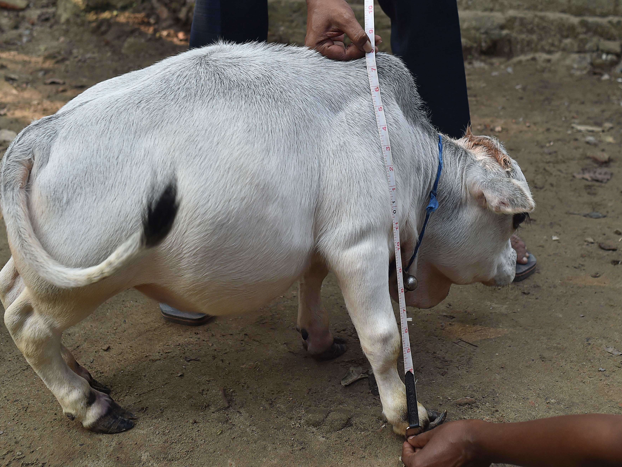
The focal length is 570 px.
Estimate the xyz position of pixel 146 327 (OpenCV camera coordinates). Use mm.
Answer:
(-931, 531, 3264)

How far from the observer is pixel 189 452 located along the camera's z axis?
2370 mm

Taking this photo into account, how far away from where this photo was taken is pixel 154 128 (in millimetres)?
2094

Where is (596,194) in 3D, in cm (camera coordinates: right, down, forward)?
(234, -32, 462)

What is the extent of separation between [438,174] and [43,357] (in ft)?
6.07

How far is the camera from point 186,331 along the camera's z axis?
3.25 m

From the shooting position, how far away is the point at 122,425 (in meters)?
2.47

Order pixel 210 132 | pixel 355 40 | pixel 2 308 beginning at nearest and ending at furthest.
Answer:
1. pixel 210 132
2. pixel 355 40
3. pixel 2 308

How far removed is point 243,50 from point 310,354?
1565 mm

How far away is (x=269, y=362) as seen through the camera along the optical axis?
9.88ft

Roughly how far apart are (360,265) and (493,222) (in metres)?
0.83

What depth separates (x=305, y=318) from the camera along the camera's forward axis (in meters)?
3.00

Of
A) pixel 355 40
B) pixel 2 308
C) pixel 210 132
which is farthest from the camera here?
pixel 2 308

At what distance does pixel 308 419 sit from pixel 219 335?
87 centimetres

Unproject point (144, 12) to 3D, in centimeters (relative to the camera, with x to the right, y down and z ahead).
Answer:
(-199, -264, 688)

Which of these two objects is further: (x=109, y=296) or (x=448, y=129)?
(x=448, y=129)

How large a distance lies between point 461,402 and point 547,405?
0.39m

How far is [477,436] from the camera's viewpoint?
79.8 inches

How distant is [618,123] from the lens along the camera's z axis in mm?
5670

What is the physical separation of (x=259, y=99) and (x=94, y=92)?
2.16ft

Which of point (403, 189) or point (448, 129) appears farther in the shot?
point (448, 129)

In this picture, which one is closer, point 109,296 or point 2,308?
point 109,296

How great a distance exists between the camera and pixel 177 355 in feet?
9.93
